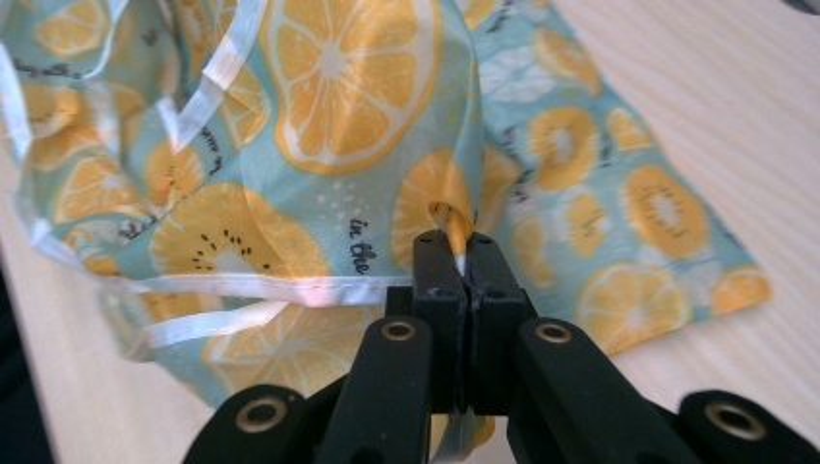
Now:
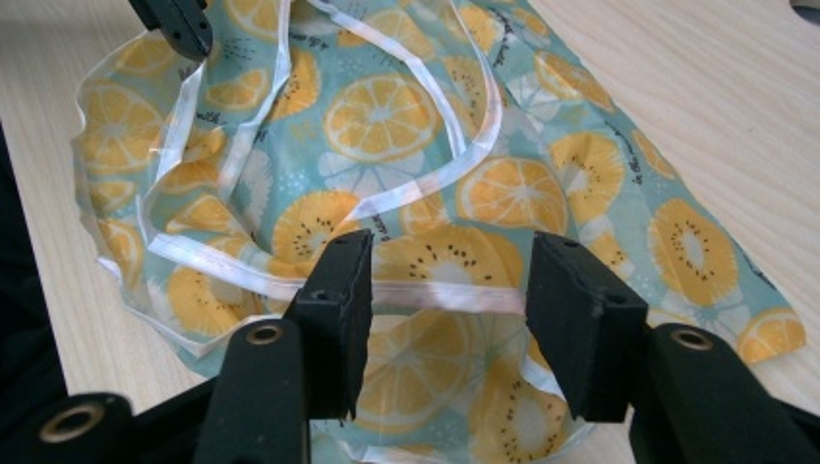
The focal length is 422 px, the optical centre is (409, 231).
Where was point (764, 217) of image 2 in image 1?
[737, 185]
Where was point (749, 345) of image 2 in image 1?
[722, 295]
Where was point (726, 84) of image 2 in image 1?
[710, 57]
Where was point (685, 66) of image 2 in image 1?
[673, 38]
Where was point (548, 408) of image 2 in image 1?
hidden
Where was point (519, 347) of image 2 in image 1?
hidden
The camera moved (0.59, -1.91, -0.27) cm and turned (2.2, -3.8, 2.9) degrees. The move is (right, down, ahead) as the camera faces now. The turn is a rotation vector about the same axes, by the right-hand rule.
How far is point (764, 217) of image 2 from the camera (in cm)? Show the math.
Same point in image 1: (737, 185)
Lens distortion: small
With the camera's turn undone = (737, 185) rotated by (-2.2, 3.8, -2.9) degrees = (780, 181)
Shift in y = 181 - 217 = -36 px
Pixels from centre = 181 - 231 = -50 px
Depth = (focal length × move down - pixels from centre × move ahead) / shift = (422 × (-1.91) - (-50) × (-0.27)) / (-36) = (-806.02 - 13.5) / (-36) = -819.52 / (-36) = 22.8 cm
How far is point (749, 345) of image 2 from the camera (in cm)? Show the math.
Same point in image 1: (722, 295)
Lens distortion: small
With the camera's turn undone = (722, 295) rotated by (-2.2, 3.8, -2.9) degrees = (773, 298)
Shift in y = 298 - 345 = -47 px
Pixels from centre = 298 - 231 = 67 px
Depth = (focal length × move down - pixels from centre × move ahead) / shift = (422 × (-1.91) - 67 × (-0.27)) / (-47) = (-806.02 - (-18.09)) / (-47) = -787.93 / (-47) = 16.8 cm
